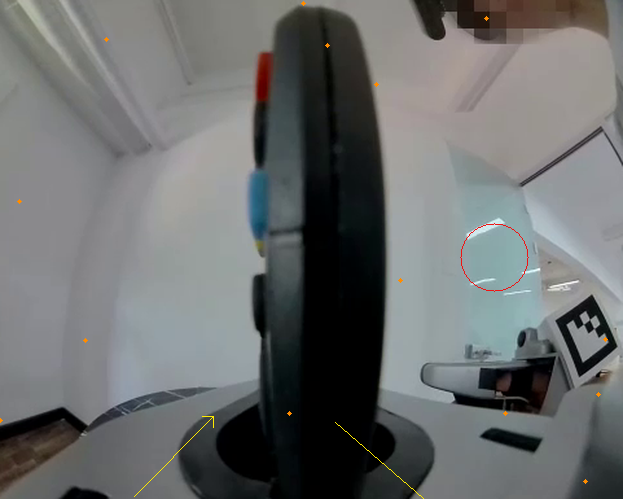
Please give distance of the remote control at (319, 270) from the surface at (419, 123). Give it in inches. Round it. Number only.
66
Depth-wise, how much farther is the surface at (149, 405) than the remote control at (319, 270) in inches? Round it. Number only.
13
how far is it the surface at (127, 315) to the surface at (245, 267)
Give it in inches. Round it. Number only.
27
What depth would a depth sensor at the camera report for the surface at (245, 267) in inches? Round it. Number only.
35
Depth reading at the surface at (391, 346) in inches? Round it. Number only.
31
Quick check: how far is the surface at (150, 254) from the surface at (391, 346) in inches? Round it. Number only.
51
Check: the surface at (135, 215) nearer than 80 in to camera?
Yes
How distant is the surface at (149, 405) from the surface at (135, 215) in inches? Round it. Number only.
40
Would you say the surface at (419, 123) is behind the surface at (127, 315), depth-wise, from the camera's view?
Yes
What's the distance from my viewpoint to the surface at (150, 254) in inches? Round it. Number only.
33
